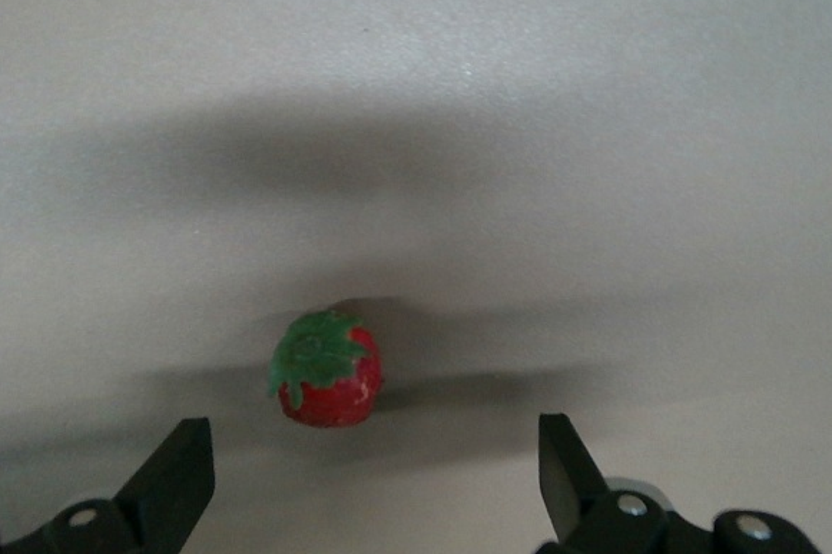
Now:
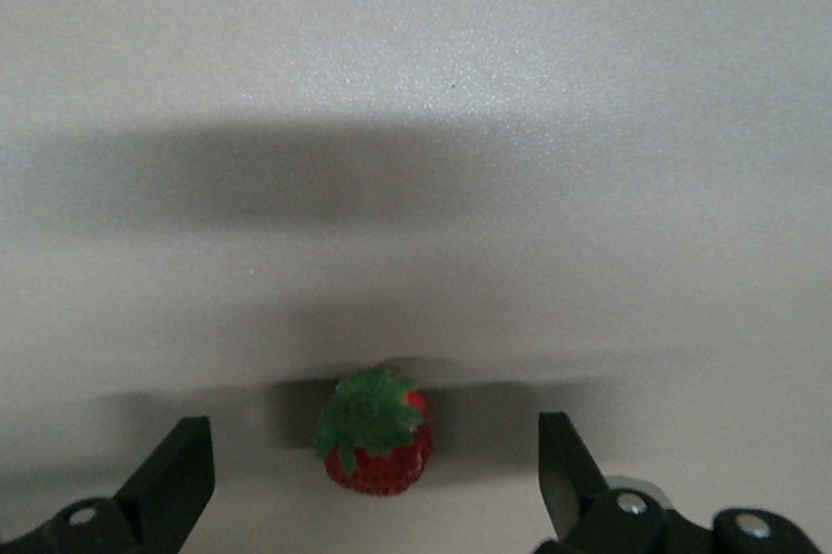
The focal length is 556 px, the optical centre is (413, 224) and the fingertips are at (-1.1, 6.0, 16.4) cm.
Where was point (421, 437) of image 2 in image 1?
[366, 369]
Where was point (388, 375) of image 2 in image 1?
[333, 315]
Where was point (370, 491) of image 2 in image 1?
[320, 423]
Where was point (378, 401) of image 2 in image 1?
[322, 339]
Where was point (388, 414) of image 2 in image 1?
[330, 349]
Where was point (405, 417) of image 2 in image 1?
[348, 351]
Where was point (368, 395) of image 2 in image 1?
[313, 335]
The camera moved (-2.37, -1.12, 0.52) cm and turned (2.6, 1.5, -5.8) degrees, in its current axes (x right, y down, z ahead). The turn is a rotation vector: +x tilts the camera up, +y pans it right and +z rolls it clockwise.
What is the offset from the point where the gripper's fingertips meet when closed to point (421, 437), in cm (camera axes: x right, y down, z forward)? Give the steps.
In image 1: (366, 369)
Lens distortion: small
Corrected for the turn = (366, 369) rotated by (-2.6, -1.5, 5.8) degrees = (335, 390)
Parallax in x = 335 - 421 = -86 px
Pixels from centre = 335 - 413 = -78 px
Depth = (focal length · move right - pixels from centre · move ahead) / parallax = (556 · (-2.37) - (-78) · 0.52) / (-86) = (-1317.72 - (-40.56)) / (-86) = -1277.16 / (-86) = 14.9 cm
Right of the camera = (x - centre x) · depth / focal length = (421 - 413) · 14.9 / 556 = 0.2 cm
Down from the camera = (y - centre y) · depth / focal length = (437 - 224) · 14.9 / 556 = 5.7 cm
Offset = (right, down, depth) - fingertips = (0.2, 5.7, 14.9) - (-1.1, 6.0, 16.4) = (1.3, -0.3, -1.5) cm
Between the fingers? yes
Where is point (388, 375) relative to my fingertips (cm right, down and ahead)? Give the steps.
In image 1: (333, 315)
Lens distortion: small
Corrected for the turn = (333, 315) rotated by (-2.6, -1.5, 5.8) degrees = (307, 332)
Parallax in x = 307 - 388 = -81 px
Pixels from centre = 307 - 413 = -106 px
Depth = (focal length · move right - pixels from centre · move ahead) / parallax = (556 · (-2.37) - (-106) · 0.52) / (-81) = (-1317.72 - (-55.12)) / (-81) = -1262.6 / (-81) = 15.6 cm
Right of the camera = (x - centre x) · depth / focal length = (388 - 413) · 15.6 / 556 = -0.7 cm
Down from the camera = (y - centre y) · depth / focal length = (375 - 224) · 15.6 / 556 = 4.2 cm
Offset = (right, down, depth) - fingertips = (-0.7, 4.2, 15.6) - (-1.1, 6.0, 16.4) = (0.4, -1.8, -0.8) cm
Between the fingers? maybe
